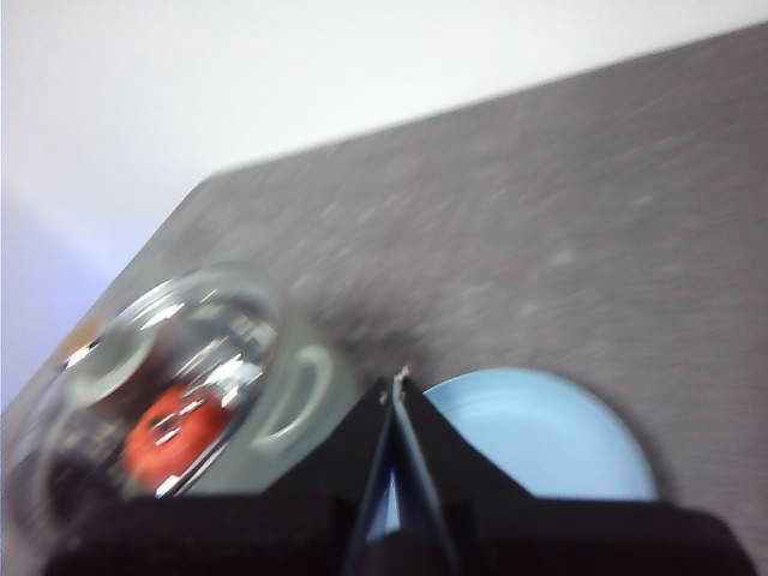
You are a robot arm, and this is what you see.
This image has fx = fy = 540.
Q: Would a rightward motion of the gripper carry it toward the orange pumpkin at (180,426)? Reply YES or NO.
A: NO
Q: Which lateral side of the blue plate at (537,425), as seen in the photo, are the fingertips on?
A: left
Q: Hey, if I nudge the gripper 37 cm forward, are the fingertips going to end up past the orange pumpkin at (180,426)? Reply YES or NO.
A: YES
